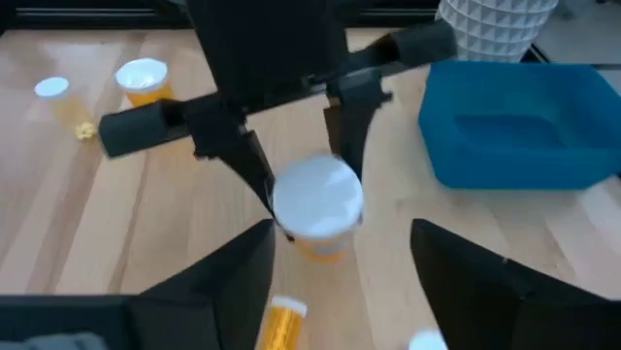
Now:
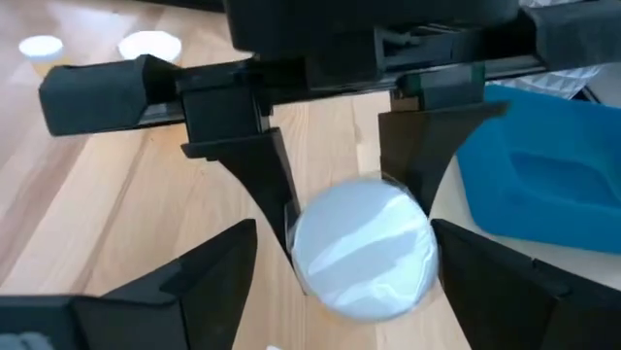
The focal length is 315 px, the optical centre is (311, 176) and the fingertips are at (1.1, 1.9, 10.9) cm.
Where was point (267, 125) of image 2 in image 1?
[244, 131]
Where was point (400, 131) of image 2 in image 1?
[334, 119]
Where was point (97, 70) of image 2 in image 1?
[131, 114]
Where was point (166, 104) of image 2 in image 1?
[178, 126]
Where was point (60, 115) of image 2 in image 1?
[114, 144]
